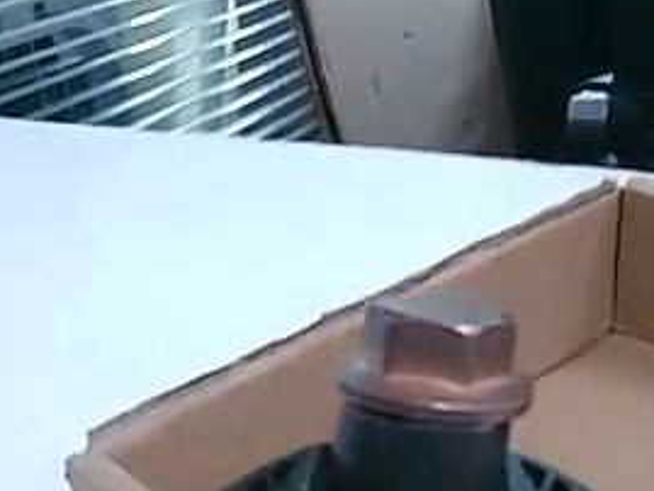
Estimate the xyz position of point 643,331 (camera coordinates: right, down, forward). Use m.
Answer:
(0.075, 0.020, 0.254)

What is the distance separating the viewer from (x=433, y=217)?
360mm

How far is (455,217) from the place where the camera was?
1.172ft

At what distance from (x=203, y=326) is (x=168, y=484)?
4.92 inches

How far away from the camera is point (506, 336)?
0.112 meters

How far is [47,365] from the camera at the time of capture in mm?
310

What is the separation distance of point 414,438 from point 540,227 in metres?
0.135

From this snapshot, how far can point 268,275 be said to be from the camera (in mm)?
340

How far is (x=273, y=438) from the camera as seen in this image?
0.674 feet

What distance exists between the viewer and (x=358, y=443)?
4.42 inches

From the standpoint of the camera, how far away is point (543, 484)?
117 mm

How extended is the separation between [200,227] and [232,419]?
7.62 inches

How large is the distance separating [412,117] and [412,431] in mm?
1028

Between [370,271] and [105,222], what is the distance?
11.8cm

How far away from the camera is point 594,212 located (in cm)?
24.5

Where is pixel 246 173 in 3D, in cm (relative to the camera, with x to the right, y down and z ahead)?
(-3.0, -2.7, 43.1)

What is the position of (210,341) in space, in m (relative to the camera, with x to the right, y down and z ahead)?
(-0.032, 0.026, 0.306)
